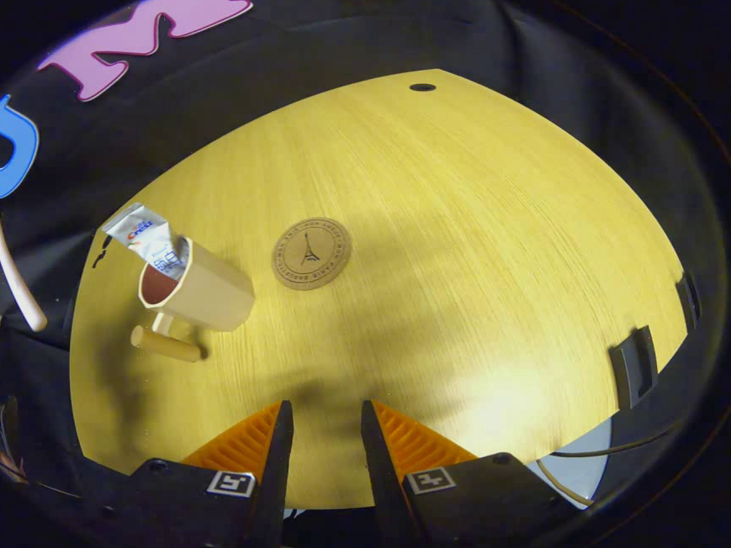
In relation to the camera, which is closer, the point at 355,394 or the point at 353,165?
the point at 355,394

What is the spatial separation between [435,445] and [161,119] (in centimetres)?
72.7

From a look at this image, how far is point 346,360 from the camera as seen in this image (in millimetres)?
233

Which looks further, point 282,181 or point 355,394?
point 282,181

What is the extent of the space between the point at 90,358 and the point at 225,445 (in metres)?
0.544

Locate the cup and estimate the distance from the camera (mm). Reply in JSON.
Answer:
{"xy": [202, 292], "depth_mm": 214}

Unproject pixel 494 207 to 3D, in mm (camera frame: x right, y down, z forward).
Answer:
(148, -85, 273)

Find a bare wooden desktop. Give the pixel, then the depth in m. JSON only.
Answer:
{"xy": [447, 256], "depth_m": 0.260}

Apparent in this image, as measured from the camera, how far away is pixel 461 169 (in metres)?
0.310

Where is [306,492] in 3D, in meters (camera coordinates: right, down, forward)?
(-0.042, 0.238, 0.172)

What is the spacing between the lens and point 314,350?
24.3 centimetres

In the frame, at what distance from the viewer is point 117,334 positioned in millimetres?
310

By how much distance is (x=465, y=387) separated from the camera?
20.0 cm

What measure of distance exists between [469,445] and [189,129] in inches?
30.75

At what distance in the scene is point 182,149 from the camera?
486 millimetres

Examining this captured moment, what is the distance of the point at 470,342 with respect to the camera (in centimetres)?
21.6

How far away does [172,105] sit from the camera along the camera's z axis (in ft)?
1.148

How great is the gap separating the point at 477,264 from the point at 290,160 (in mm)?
337

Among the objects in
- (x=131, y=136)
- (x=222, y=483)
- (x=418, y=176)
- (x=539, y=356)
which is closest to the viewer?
(x=222, y=483)
